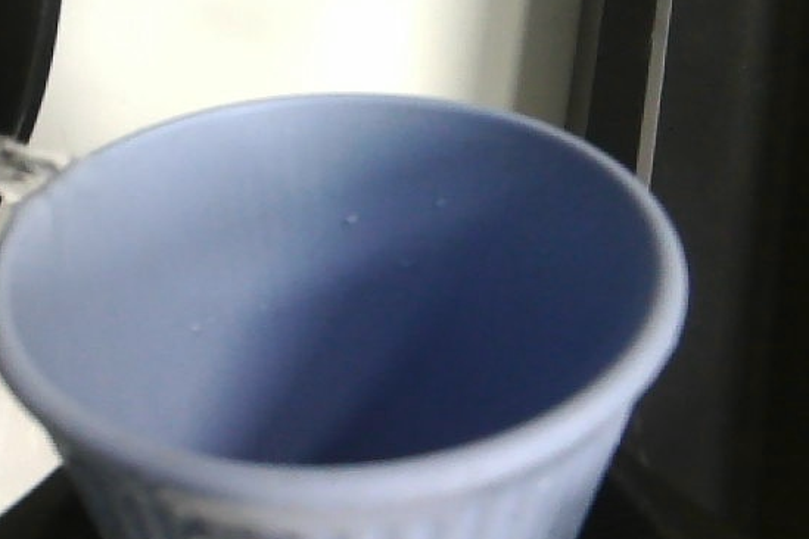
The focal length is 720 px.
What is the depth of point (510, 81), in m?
0.378
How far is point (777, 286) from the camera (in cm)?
33.1
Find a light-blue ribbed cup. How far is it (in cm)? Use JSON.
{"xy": [332, 345], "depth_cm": 14.0}
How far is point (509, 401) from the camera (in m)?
0.124
